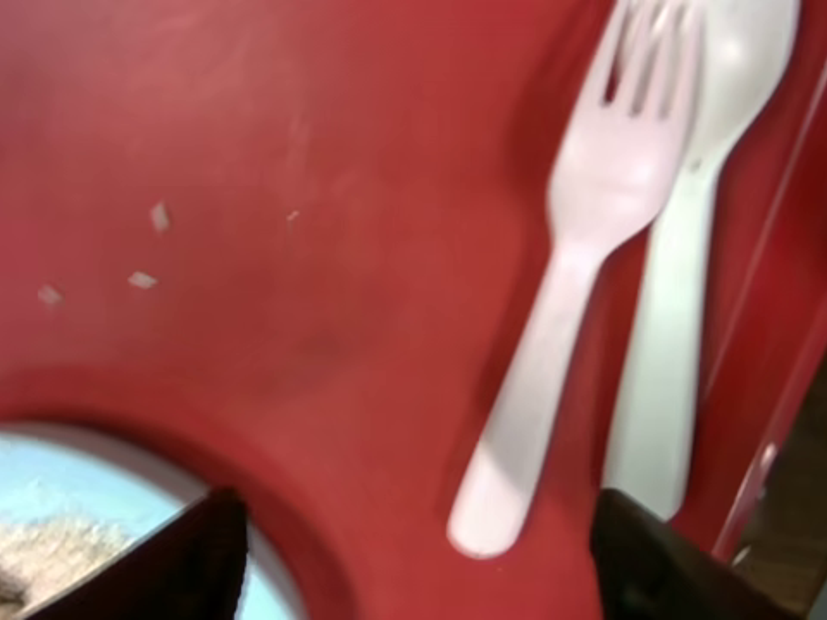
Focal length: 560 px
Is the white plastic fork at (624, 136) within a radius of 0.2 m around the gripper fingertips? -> yes
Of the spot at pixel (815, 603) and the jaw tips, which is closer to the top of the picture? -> the jaw tips
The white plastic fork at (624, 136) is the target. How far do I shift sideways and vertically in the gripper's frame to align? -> right 0.044 m, up 0.055 m
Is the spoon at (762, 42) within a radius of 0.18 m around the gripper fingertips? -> yes
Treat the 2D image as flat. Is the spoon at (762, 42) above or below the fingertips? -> above
